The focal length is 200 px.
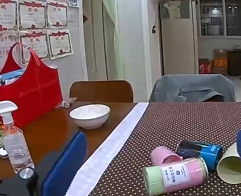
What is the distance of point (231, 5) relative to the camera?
4.119 metres

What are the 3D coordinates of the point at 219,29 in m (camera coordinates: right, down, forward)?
(2.495, -1.729, 4.439)

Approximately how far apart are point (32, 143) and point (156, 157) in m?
0.474

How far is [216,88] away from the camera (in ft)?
3.580

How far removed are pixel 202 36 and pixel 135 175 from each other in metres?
4.966

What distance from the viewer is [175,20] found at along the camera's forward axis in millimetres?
3677

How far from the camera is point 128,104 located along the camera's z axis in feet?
3.331

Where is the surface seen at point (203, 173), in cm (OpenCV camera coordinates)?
(16.8, 16.6, 38.2)

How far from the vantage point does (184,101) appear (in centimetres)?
110.4

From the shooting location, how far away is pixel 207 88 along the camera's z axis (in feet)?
3.656

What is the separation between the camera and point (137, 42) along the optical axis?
2.522m

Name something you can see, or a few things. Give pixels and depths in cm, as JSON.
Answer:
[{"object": "small pink cup", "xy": [164, 155], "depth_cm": 46.2}]

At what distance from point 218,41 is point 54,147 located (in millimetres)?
4974

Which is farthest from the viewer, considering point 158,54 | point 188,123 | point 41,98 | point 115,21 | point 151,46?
point 158,54

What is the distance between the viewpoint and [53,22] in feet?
4.368

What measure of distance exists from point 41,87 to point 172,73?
3.411 meters

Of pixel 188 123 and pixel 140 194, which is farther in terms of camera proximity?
pixel 188 123

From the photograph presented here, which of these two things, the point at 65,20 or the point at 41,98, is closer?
the point at 41,98
